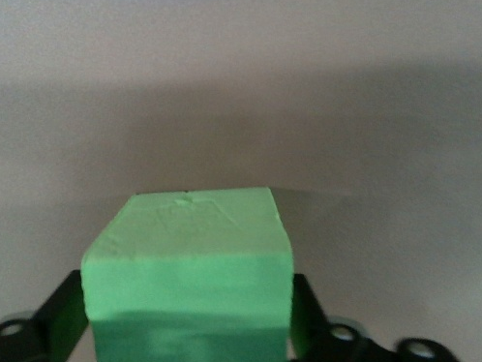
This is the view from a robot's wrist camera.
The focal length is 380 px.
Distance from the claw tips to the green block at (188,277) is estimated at 7 cm.
